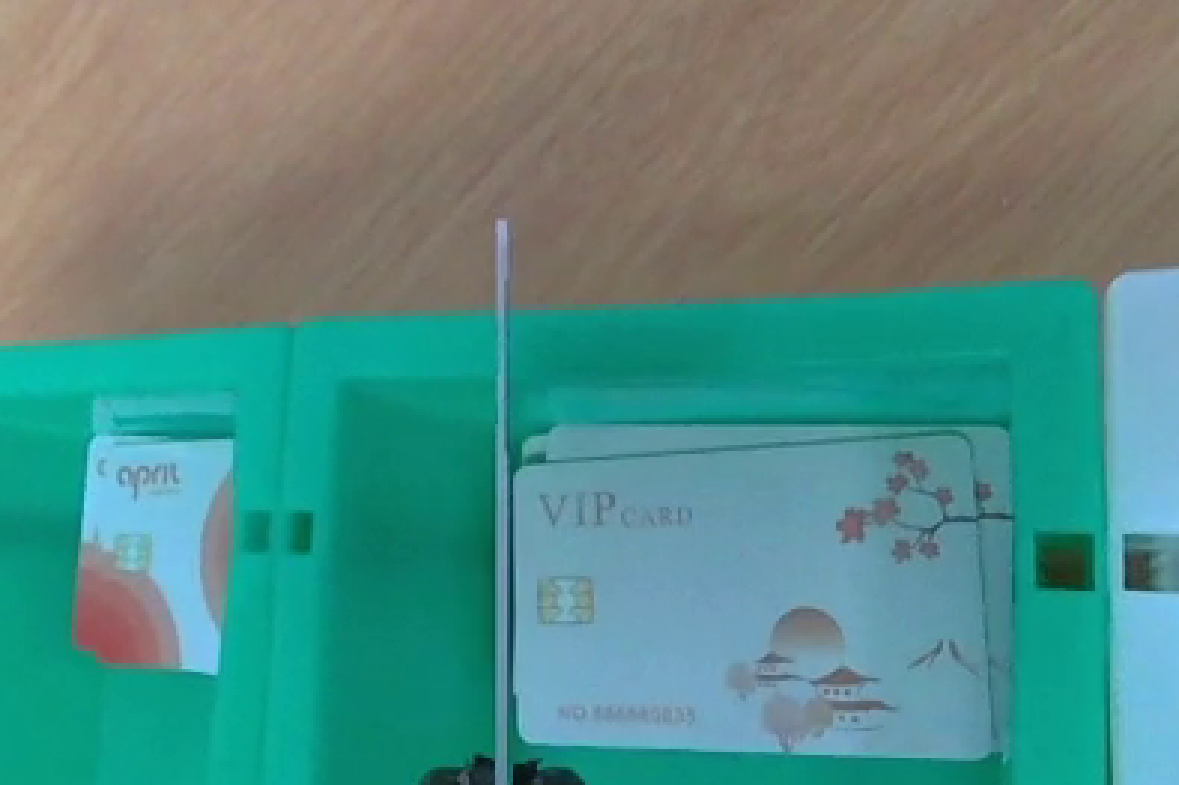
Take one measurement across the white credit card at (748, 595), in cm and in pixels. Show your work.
Real span ≈ 5.3 cm
Edges: (742, 448), (756, 749)
Apparent span = √((756 - 742)² + (749 - 448)²) = 301 px
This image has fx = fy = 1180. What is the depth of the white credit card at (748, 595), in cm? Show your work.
Depth = focal length · real span / apparent span = 1180 · 5.3 / 301 = 20.8 cm
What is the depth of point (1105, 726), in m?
0.135
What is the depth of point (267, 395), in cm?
19.5
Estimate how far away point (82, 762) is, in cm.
29.1
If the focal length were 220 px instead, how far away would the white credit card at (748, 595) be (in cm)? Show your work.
Depth = focal length · real span / apparent span = 220 · 5.3 / 301 = 3.9 cm
